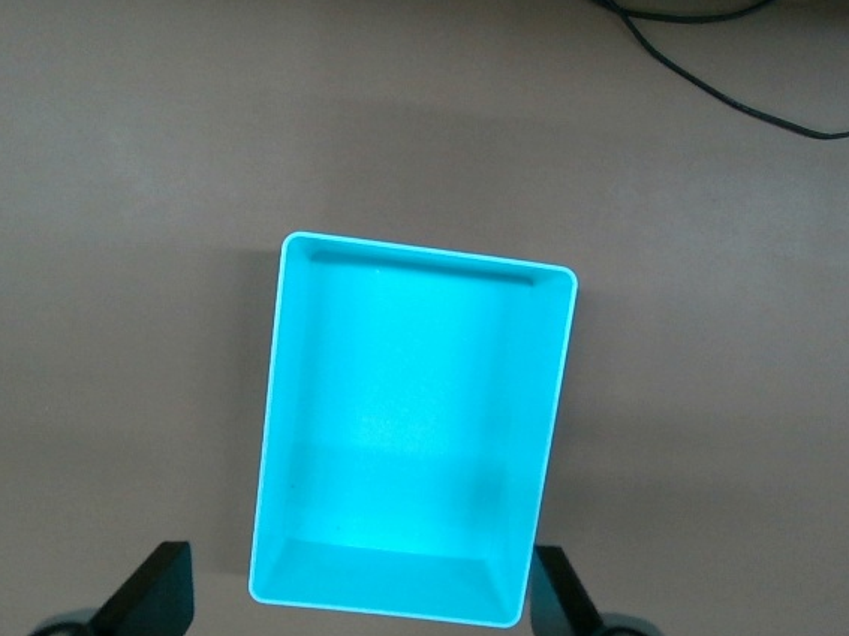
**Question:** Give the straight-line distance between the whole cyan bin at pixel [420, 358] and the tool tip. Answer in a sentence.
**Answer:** The whole cyan bin lies roughly 41.2 cm from the fingertips.

